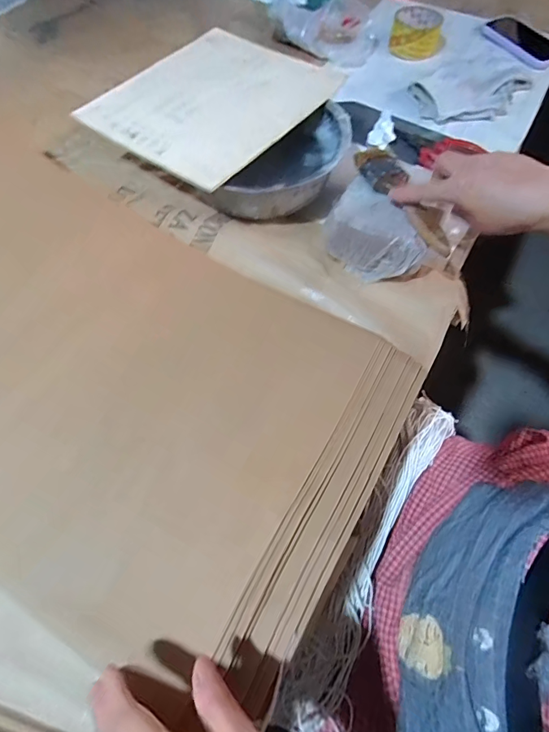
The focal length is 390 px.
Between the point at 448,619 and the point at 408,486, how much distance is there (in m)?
0.18

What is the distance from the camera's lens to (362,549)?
45.0 cm

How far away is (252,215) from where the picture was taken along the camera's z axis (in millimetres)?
494

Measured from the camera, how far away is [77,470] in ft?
1.27

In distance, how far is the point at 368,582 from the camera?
435 mm

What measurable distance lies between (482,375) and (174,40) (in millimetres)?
1138

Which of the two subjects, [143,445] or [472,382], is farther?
[472,382]

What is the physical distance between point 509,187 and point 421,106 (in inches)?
15.89

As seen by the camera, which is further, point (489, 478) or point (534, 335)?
point (534, 335)

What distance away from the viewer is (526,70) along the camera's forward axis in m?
0.68

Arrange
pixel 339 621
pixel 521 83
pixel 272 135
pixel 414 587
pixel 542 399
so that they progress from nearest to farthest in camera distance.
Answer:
pixel 414 587 → pixel 339 621 → pixel 272 135 → pixel 521 83 → pixel 542 399

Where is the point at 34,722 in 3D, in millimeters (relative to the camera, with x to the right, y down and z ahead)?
(-171, 253, 278)

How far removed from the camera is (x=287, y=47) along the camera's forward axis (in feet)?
2.47

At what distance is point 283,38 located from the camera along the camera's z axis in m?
0.75

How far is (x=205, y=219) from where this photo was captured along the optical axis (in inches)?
19.98

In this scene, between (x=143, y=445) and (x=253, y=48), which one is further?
(x=253, y=48)

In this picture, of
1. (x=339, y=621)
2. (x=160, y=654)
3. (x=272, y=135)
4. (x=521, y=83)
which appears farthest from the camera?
(x=521, y=83)

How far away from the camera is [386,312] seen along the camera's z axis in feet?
1.48

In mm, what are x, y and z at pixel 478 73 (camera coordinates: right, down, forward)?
(337, -484, 649)

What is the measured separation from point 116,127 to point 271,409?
397 millimetres

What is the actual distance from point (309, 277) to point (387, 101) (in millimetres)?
431

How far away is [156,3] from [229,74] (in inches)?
22.04

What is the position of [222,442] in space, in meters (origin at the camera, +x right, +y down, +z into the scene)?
(-0.055, 0.081, 0.416)
